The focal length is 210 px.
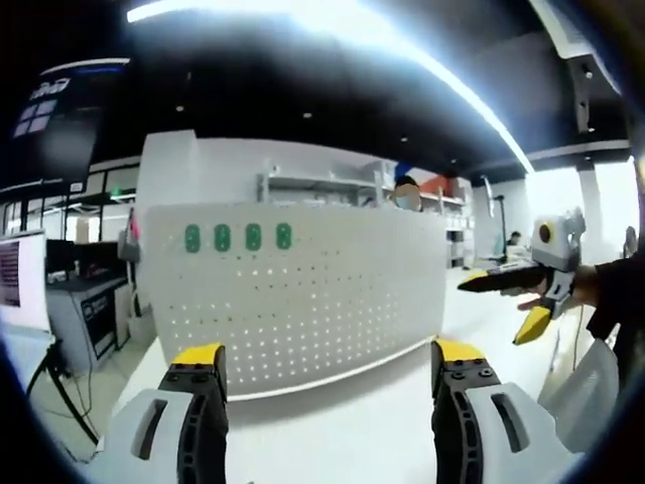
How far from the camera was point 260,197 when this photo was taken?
268.9cm

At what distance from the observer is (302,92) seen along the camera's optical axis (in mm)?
1896

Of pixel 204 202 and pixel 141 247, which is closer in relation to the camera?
pixel 141 247

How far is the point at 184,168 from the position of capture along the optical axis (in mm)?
2149

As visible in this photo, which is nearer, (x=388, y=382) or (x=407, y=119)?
(x=388, y=382)

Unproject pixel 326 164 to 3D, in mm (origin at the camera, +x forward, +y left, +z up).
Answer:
(3077, -2, 1227)

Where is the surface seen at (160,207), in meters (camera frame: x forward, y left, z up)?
(0.267, 0.268, 0.063)

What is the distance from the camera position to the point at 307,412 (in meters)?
0.297

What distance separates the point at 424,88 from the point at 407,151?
152.3cm

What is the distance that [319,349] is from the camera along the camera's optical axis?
39.0 centimetres

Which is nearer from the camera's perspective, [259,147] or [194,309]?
[194,309]

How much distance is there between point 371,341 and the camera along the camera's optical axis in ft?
1.460

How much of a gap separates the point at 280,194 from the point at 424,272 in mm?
2498

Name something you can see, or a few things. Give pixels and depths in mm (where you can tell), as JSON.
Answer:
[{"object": "white table", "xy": [344, 434]}, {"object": "white perforated mounting plate", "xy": [312, 303], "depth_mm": 384}]

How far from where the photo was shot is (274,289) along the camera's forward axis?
1.159 feet

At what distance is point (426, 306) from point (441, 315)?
102 millimetres

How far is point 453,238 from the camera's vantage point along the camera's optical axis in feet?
13.033

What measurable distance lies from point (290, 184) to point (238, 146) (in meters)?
0.977
